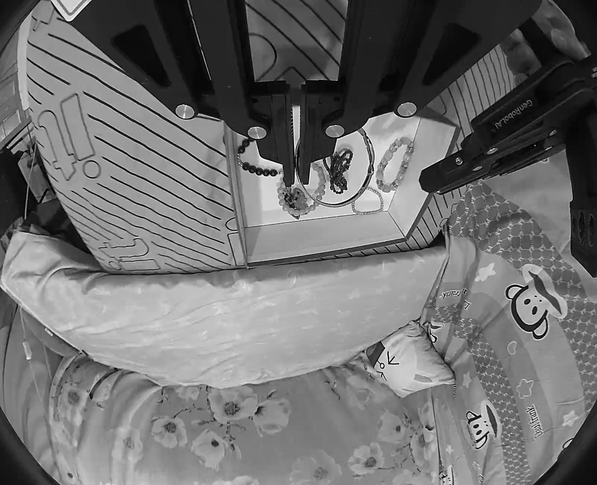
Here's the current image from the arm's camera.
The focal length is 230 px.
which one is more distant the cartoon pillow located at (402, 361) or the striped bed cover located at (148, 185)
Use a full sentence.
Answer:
Of the cartoon pillow located at (402, 361) and the striped bed cover located at (148, 185), the more distant from the viewpoint is the cartoon pillow.
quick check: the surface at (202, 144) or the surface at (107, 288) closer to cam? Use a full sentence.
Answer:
Of the two, the surface at (202, 144) and the surface at (107, 288), the one nearest the camera is the surface at (202, 144).
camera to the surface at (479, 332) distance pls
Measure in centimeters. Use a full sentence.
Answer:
As far as I can tell, the surface at (479, 332) is 51.8 cm from the camera.
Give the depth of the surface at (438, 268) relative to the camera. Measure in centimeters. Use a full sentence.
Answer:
The range from the camera to the surface at (438, 268) is 49.2 cm.
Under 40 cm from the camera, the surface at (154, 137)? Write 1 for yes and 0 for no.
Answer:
1
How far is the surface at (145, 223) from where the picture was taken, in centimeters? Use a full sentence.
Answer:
The surface at (145, 223) appears at a camera distance of 25.6 cm.
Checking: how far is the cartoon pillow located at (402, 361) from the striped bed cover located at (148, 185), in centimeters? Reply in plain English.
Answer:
Straight-line distance, the cartoon pillow located at (402, 361) to the striped bed cover located at (148, 185): 101.5 cm.
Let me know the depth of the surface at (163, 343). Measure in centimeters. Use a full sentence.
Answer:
From the lens, the surface at (163, 343) is about 48.6 cm away.
